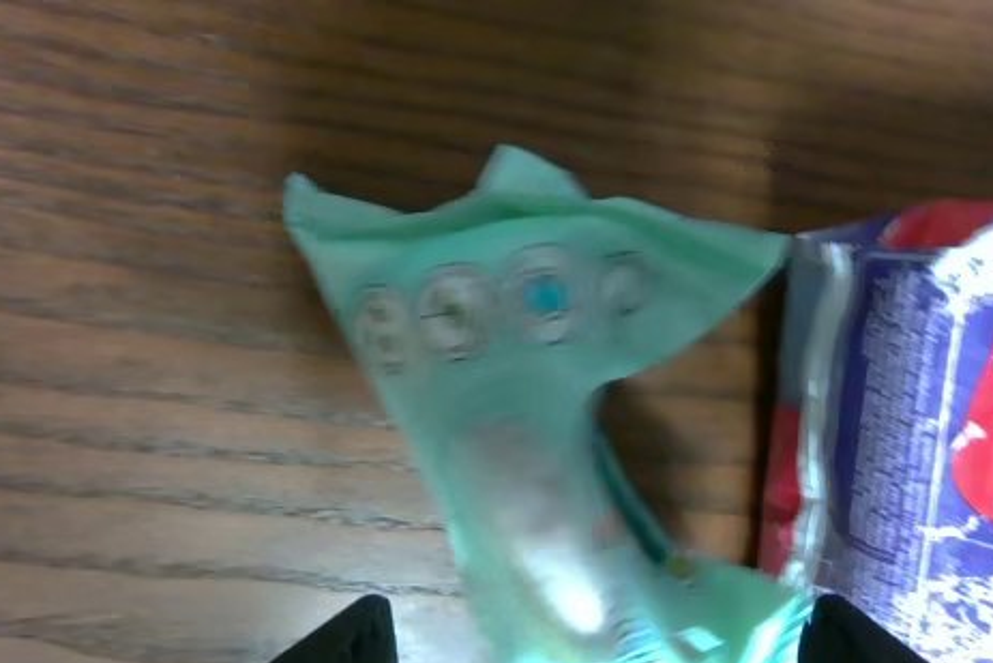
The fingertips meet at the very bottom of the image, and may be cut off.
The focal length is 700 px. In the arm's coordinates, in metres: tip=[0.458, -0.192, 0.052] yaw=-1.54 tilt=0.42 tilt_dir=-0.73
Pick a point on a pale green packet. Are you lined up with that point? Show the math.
Pale green packet: pixel (513, 297)
Where the gripper would land: (562, 587)
Gap right in the picture ≈ -0.007 m
Gap up in the picture ≈ 0.044 m
Picture right, in the arm's axes = (cos(yaw), sin(yaw)) = (cos(-1.54), sin(-1.54)) = (0.031, -1.000)
Picture up, in the arm's axes = (-sin(yaw), cos(yaw)) = (1.000, 0.031)
Move = gap right * picture right + gap up * picture up = -0.007 * (0.031, -1.000) + 0.044 * (1.000, 0.031) = (0.044, 0.008) m
Target = tip + move = (0.458, -0.192) + (0.044, 0.008) = (0.502, -0.184) m
Length of the move = sqrt(0.044^2 + 0.008^2) = 0.045 m
Lined up (within 0.02 m)? 0.045 >= 0.02, so no
